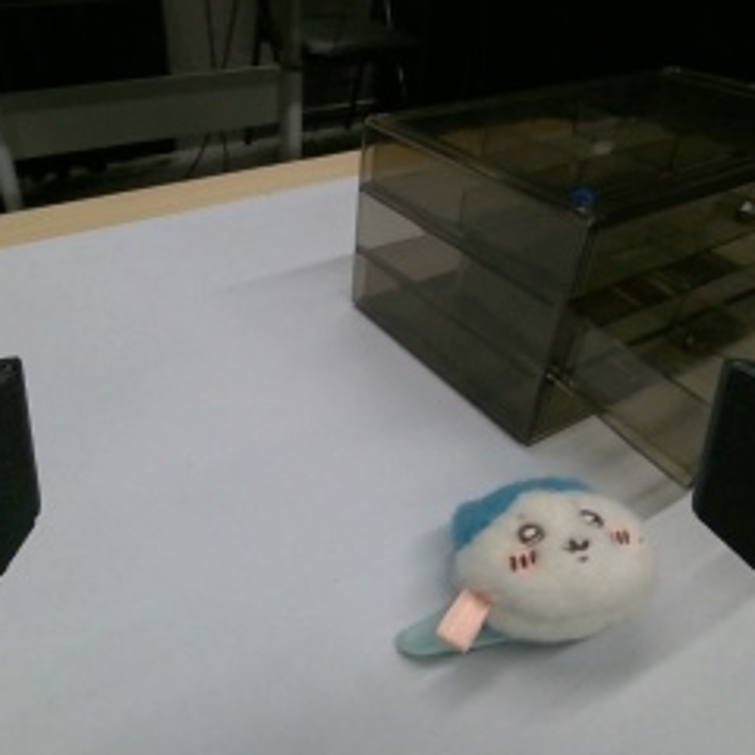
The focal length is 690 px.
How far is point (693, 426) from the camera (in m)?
0.224
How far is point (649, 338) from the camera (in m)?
0.303
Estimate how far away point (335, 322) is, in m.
0.366
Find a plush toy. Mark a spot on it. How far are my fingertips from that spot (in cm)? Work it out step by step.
Where the fingertips would meet: at (382, 390), depth: about 11.2 cm
Plush toy: at (542, 564), depth: about 20.4 cm
Ahead = object depth - fingertip depth = 20.4 - 11.2 = 9.2 cm
Right of the fingertips: about 5.6 cm
Down from the fingertips: about 5.4 cm
Distance = sqrt(ahead^2 + right^2 + down^2) = sqrt(9.2^2 + 5.6^2 + 5.4^2) = 12.0 cm
